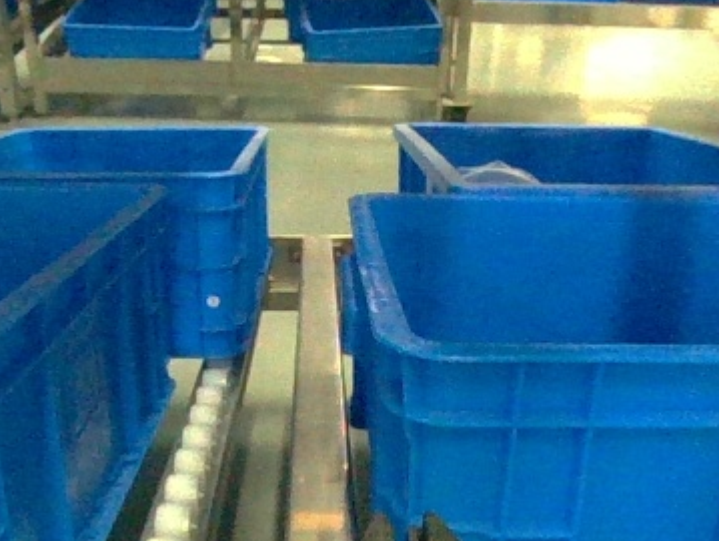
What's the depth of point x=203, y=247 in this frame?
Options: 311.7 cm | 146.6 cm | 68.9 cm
68.9 cm
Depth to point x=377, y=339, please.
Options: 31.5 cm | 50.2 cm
31.5 cm
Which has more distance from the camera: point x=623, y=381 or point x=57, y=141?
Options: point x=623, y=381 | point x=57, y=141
point x=57, y=141
